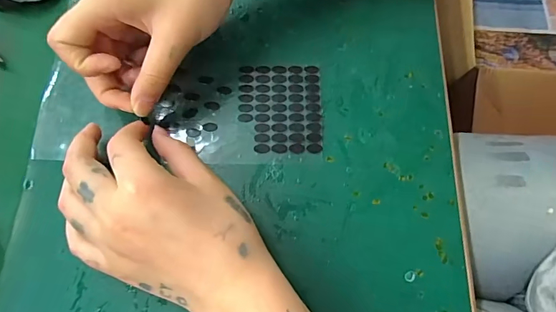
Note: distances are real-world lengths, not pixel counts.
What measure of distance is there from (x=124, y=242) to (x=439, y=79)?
0.803ft

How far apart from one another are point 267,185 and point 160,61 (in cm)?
10.7

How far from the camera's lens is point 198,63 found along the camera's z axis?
307 millimetres

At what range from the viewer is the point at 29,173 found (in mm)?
281

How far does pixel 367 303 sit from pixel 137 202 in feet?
0.500

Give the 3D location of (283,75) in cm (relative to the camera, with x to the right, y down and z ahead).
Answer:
(0.4, -6.1, 30.3)

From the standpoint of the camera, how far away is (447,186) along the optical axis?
0.274 metres

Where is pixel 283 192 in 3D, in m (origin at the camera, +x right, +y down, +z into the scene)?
(0.004, 0.025, 0.274)

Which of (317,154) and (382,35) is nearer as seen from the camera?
(317,154)

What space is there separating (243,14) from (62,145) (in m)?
0.170

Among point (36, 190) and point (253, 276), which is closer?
point (253, 276)

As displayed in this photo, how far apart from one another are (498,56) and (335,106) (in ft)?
2.319

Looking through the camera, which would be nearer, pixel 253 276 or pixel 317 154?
pixel 253 276

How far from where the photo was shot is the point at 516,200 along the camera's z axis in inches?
14.00

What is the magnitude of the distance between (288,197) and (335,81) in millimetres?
96

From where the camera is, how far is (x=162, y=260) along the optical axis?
21.5cm

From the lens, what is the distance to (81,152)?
23.7cm

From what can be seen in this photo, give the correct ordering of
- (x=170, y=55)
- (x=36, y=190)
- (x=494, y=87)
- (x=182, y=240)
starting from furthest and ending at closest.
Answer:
1. (x=494, y=87)
2. (x=36, y=190)
3. (x=170, y=55)
4. (x=182, y=240)

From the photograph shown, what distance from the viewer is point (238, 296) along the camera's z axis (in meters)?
0.208

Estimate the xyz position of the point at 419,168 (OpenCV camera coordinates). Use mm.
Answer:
(98, 9, 278)

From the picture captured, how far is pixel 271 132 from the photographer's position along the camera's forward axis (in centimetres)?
28.7

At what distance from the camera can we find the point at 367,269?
0.840 ft

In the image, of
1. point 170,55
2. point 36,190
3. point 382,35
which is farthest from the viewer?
point 382,35
